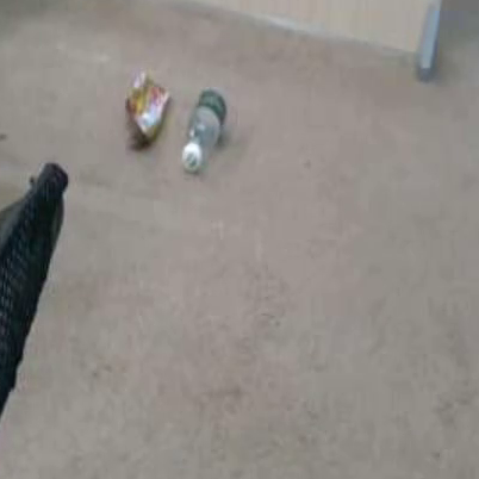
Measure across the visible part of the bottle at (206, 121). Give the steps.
Actual size ~ 15.0 cm
Edge pixels: (192, 171), (215, 90)
Size in pixels = sqrt((215 - 192)**2 + (171 - 90)**2) = 84 px
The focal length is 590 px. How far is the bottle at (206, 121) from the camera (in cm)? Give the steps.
Depth = focal length * actual size / size in pixels = 590 * 15.0 / 84 = 105.4 cm
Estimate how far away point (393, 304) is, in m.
0.818
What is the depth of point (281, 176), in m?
1.039
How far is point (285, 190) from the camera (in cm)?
100.6
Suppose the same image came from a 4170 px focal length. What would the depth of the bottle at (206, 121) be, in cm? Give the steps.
Depth = focal length * actual size / size in pixels = 4170 * 15.0 / 84 = 744.6 cm
